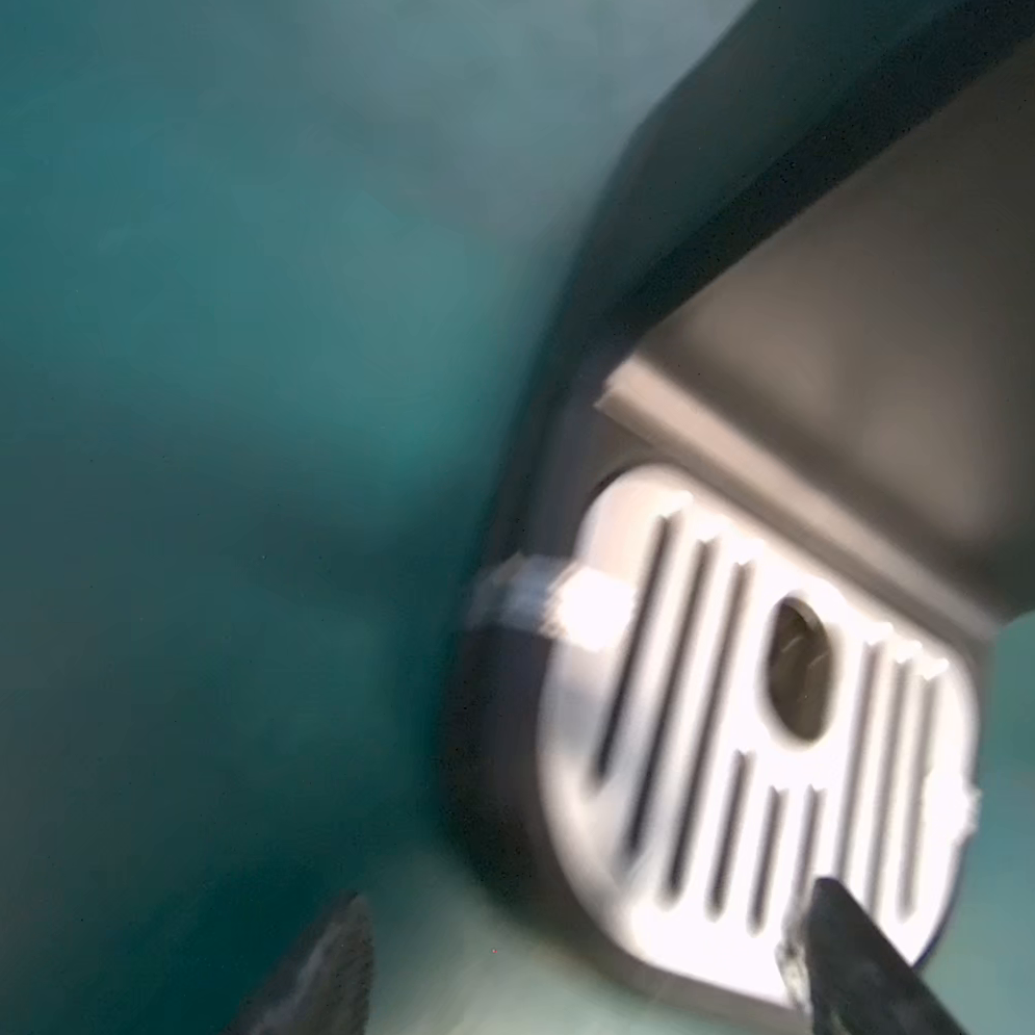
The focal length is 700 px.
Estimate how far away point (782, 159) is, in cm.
9.4
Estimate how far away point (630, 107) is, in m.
0.17
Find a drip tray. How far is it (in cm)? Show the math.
Position in the image: (753, 718)
Edges: (618, 949), (849, 584)
Size in pixels = sqrt((849 - 618)**2 + (949 - 584)**2) = 432 px
True size ~ 7.8 cm
Distance from the camera = focal length * true size / size in pixels = 700 * 7.8 / 432 = 12.6 cm
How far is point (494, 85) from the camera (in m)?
0.15
